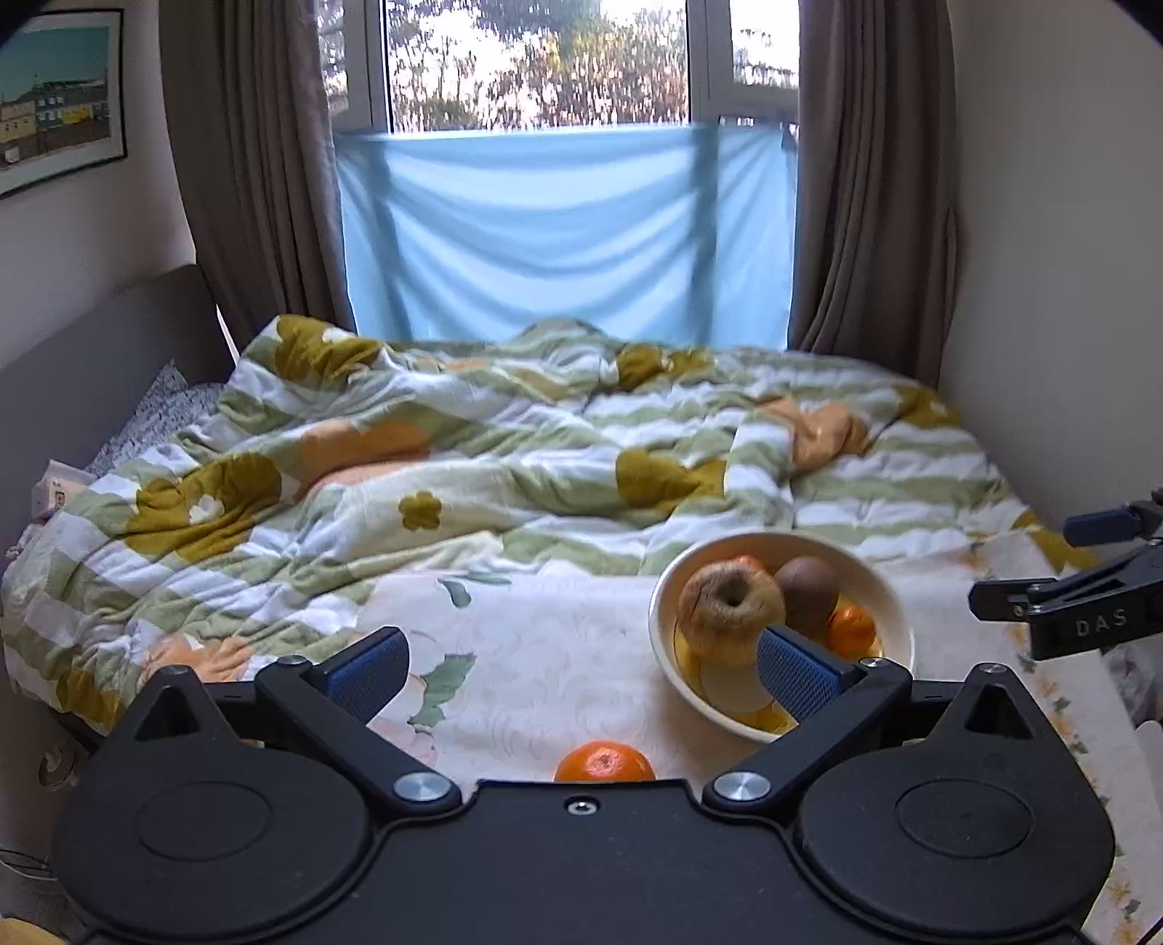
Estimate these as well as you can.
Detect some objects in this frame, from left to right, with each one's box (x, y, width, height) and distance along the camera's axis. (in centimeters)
1. gray patterned pillow: [85, 361, 140, 117], 100.1 cm
2. blue cloth: [335, 126, 461, 223], 134.3 cm
3. white bowl: [649, 531, 265, 211], 38.4 cm
4. brown round fruit: [677, 559, 108, 107], 32.5 cm
5. brown round fruit: [775, 556, 65, 86], 35.8 cm
6. gray curtain: [789, 0, 167, 384], 114.7 cm

